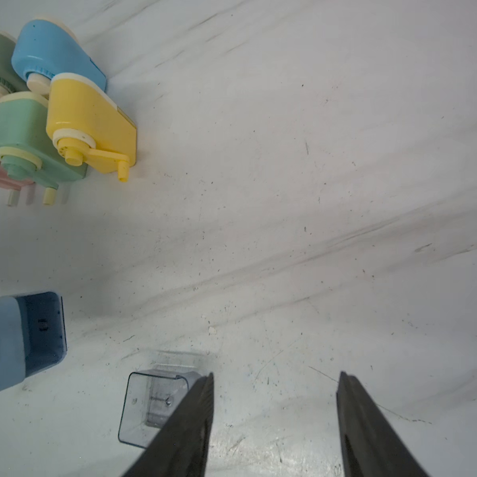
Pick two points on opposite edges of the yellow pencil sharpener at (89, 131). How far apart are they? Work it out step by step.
Real size ≈ 8.2 cm
Edge pixels: (79, 165), (103, 91)
Size in the image = √((103 - 79)² + (165 - 91)²) = 78 px
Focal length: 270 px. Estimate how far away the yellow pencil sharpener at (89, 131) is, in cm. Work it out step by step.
Depth = focal length · real size / size in the image = 270 · 8.2 / 78 = 28.4 cm
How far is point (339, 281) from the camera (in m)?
0.248
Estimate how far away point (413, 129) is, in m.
0.273
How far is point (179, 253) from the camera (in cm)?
28.7
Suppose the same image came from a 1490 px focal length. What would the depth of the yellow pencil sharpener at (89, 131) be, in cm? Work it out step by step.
Depth = focal length · real size / size in the image = 1490 · 8.2 / 78 = 156.6 cm
